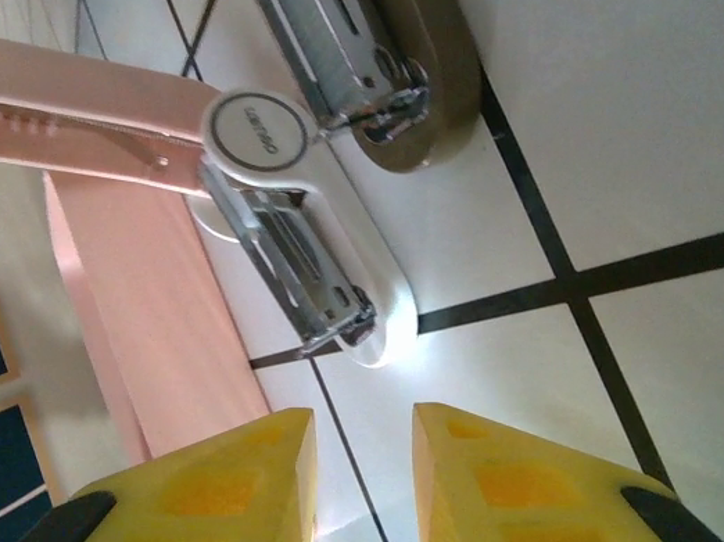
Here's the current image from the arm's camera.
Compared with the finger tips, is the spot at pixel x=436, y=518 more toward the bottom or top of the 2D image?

Bottom.

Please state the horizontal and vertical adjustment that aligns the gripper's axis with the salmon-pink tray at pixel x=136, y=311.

Left: 78 mm, then down: 39 mm.

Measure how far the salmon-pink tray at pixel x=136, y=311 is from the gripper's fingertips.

128 mm.

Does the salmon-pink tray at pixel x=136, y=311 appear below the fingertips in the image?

No.

